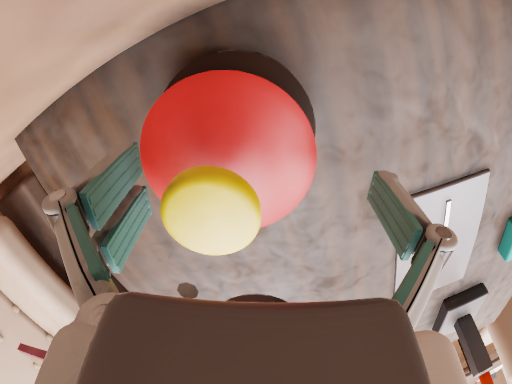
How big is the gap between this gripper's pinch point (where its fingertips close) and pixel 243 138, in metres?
0.024

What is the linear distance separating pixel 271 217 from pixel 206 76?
9.5 centimetres

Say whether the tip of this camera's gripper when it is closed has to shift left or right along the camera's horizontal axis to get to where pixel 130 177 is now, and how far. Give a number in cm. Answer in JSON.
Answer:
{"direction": "left", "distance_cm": 6.1}

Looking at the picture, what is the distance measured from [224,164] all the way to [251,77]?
0.161ft

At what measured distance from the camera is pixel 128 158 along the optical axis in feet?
0.366

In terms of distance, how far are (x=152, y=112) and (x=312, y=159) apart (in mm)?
95

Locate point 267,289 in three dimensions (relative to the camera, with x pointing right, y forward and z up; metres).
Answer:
(0.016, 0.348, -0.135)

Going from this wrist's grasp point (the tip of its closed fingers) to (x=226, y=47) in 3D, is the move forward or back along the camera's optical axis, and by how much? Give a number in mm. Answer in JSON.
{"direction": "forward", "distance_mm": 54}

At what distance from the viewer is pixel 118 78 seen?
0.199 m

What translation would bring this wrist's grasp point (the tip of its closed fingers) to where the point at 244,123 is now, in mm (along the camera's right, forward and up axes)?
(-7, -1, 30)

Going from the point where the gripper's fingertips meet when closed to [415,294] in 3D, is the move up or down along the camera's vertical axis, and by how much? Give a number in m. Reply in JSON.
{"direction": "down", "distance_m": 0.035}

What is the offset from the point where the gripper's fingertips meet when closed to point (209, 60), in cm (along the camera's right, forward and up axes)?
(-3.3, 3.0, 8.4)

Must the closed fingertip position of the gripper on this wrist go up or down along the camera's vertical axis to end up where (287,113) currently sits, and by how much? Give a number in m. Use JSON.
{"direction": "up", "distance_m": 0.035}

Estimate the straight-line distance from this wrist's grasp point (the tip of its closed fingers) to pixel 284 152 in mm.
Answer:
23

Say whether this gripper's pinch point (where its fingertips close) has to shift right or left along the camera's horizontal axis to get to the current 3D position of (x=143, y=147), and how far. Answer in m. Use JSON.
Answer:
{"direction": "left", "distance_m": 0.068}

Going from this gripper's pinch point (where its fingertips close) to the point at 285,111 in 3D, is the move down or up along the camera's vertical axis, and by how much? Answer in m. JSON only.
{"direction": "up", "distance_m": 0.036}

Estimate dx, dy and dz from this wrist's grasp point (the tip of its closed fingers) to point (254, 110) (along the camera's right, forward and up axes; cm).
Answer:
(-0.2, -0.3, 3.6)

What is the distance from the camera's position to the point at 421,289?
65mm

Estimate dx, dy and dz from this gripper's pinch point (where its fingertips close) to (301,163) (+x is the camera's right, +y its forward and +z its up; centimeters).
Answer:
(2.5, 1.4, 1.1)

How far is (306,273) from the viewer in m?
0.327
